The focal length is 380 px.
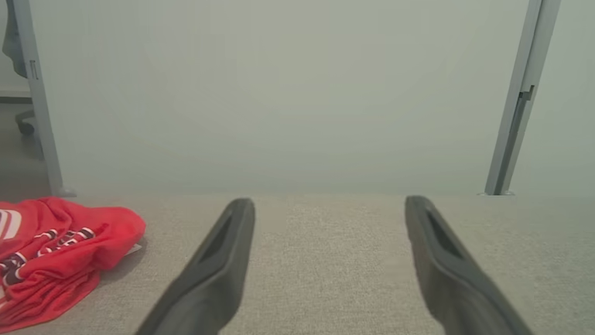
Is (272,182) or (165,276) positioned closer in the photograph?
(165,276)

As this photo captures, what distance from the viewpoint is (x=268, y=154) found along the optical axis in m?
0.83

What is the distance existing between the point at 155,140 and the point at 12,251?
19.89 inches

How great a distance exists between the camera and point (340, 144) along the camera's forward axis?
821mm

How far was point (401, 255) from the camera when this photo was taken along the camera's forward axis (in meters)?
0.38

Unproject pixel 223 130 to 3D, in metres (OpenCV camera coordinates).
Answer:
(-0.149, -0.075, 0.802)

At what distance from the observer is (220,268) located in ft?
0.26

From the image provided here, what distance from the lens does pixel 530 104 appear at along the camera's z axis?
808 mm

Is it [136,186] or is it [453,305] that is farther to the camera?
[136,186]

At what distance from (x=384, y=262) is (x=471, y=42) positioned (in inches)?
23.31

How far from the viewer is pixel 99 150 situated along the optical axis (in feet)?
2.67

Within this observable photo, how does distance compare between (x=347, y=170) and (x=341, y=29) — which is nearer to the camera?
(x=341, y=29)

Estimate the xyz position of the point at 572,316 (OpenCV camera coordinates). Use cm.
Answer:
(23.4, 12.7, 29.5)

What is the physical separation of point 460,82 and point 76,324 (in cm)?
76.8

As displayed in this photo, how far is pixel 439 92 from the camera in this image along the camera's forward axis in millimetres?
789

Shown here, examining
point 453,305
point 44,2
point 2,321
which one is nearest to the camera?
point 453,305

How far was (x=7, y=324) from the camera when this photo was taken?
0.29 meters

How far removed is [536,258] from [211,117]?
626mm

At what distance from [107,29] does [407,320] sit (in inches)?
28.06

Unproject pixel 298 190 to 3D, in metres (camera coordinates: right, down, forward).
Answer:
(0.002, 0.053, 0.856)

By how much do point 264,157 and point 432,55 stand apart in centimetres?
40.8

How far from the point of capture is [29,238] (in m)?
0.34

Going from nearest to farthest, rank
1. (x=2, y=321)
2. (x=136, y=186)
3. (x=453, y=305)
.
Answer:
1. (x=453, y=305)
2. (x=2, y=321)
3. (x=136, y=186)
